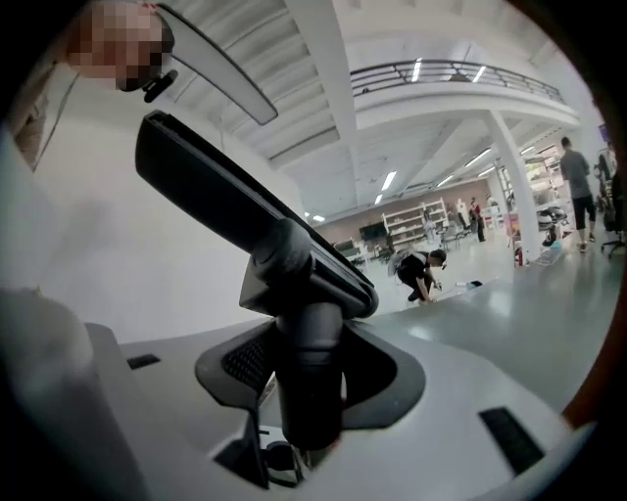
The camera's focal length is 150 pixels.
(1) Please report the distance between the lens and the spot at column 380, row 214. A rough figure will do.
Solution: 5.8 meters.
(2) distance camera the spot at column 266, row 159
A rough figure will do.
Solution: 2.0 meters.
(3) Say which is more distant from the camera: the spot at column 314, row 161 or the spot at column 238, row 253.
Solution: The spot at column 314, row 161.
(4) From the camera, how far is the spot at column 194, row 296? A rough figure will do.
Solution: 0.7 meters.
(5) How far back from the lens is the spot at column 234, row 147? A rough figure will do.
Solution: 1.4 meters.
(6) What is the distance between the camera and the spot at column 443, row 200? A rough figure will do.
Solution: 4.8 meters.
